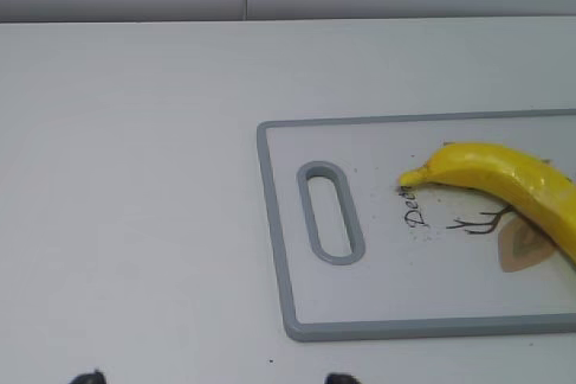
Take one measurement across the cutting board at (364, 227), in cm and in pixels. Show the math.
Physical size ≈ 19.5 cm
Opposite edges: (270, 231), (528, 222)
Apparent size = √((528 - 270)² + (231 - 222)²) = 258 px
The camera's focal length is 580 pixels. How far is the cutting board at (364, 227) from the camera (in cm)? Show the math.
Distance from the camera = focal length · physical size / apparent size = 580 · 19.5 / 258 = 43.8 cm
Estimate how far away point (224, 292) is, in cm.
41.5
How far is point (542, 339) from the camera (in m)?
0.387
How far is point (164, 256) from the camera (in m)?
0.436
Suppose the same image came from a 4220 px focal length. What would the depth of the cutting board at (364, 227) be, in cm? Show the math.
Distance from the camera = focal length · physical size / apparent size = 4220 · 19.5 / 258 = 319.0 cm
